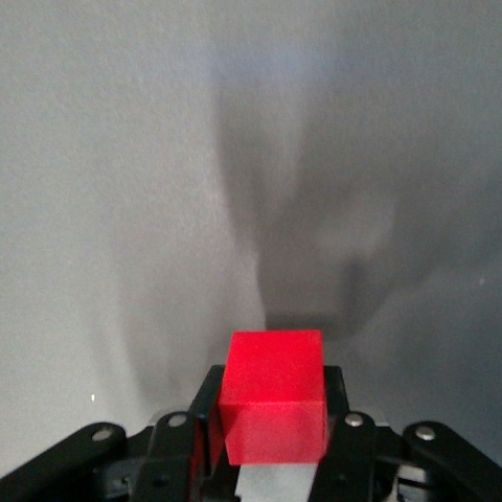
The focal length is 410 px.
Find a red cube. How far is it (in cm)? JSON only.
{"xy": [273, 412], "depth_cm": 12.8}
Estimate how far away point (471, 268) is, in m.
0.161
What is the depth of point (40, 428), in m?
0.232
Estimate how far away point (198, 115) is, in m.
0.145
